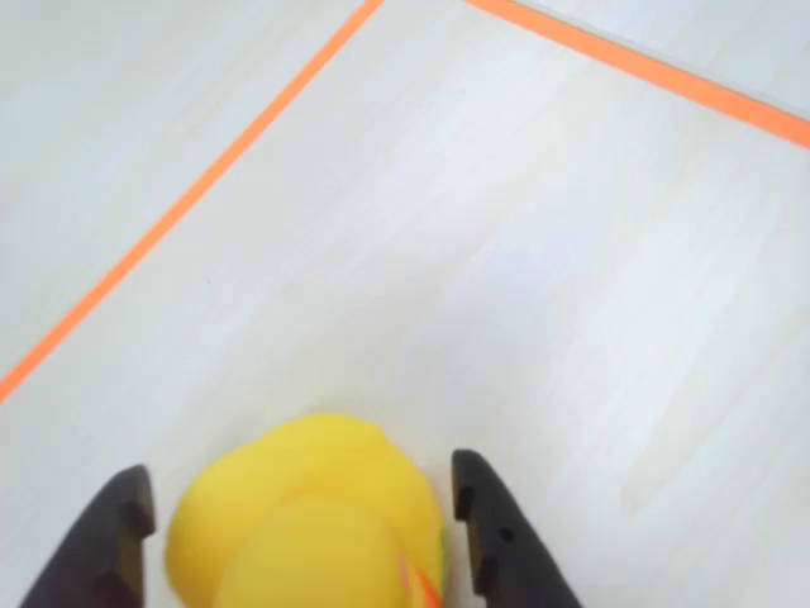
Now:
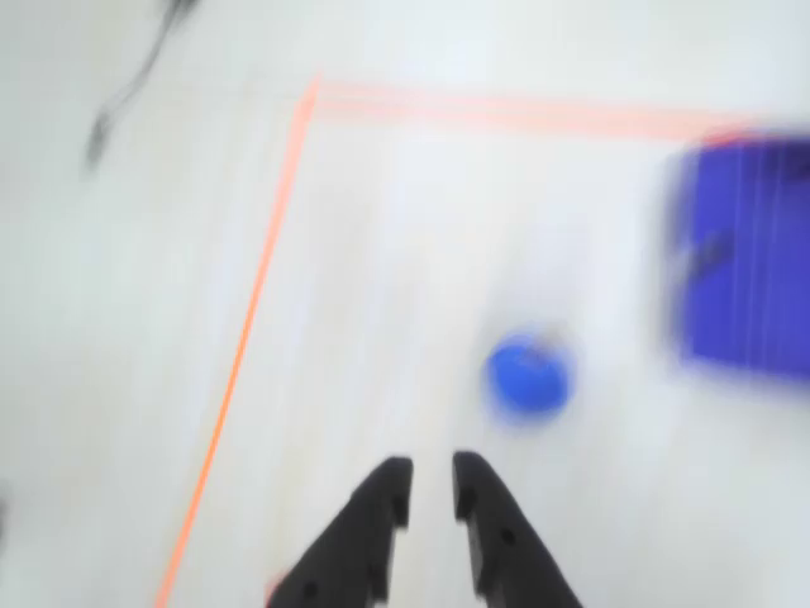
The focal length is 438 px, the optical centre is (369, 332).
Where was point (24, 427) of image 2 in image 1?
out of view
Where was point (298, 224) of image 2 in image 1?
[311, 167]
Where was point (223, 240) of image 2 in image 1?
[165, 140]
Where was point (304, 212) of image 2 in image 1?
[333, 150]
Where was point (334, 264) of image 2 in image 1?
[350, 262]
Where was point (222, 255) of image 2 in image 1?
[148, 164]
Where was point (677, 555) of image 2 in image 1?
out of view
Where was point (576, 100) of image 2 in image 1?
out of view
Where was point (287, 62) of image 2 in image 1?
out of view
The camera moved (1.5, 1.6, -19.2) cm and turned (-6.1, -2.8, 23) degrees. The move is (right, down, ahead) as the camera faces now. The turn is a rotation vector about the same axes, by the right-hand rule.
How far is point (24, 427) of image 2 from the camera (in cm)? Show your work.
In image 1: out of view, so can't triangulate
Depth by eye ~ 40.3 cm
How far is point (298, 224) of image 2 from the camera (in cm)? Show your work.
In image 1: (311, 167)
Lens distortion: small
Without the rotation = (311, 167) rotated by (6.1, 2.8, -23) degrees = (259, 148)
Parallax in y = 148 - 224 = -76 px
Pixels from centre = 148 - 332 = -184 px
Depth = (focal length * move down - pixels from centre * move ahead) / parallax = (438 * 1.6 - (-184) * (-19.2)) / (-76) = (700.8 - 3532.8) / (-76) = -2832 / (-76) = 37.3 cm
